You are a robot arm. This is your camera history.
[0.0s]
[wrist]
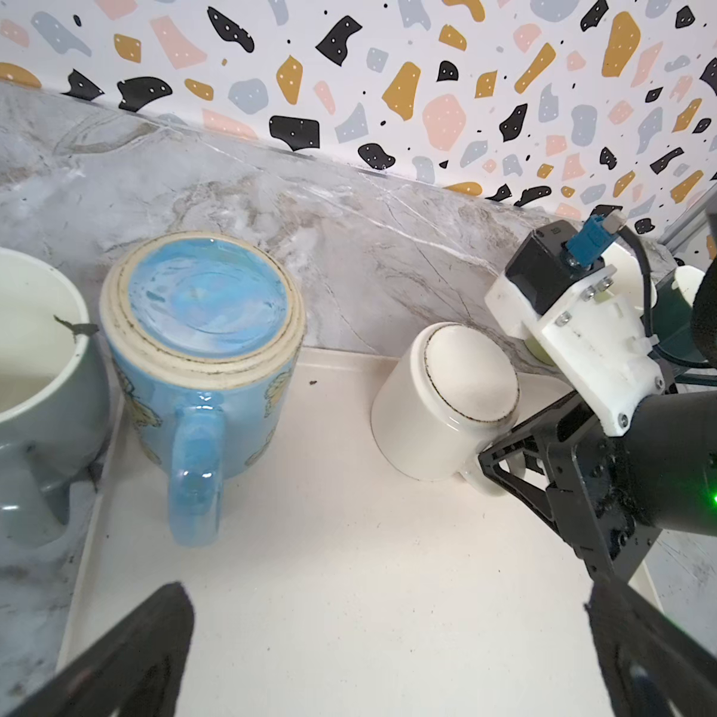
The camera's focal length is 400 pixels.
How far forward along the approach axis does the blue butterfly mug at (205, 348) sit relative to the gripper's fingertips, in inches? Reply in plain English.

I'd say 3.5 inches.

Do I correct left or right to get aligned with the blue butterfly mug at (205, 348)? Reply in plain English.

Left.

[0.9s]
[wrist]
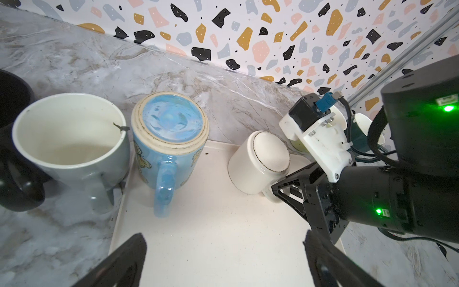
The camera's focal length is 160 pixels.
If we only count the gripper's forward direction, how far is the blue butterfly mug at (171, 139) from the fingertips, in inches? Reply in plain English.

3.4 inches forward.

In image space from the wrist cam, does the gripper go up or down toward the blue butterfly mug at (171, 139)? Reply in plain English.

Camera frame says up.

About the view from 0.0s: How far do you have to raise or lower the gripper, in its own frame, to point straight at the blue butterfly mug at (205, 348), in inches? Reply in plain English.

Should be 0.9 inches up.

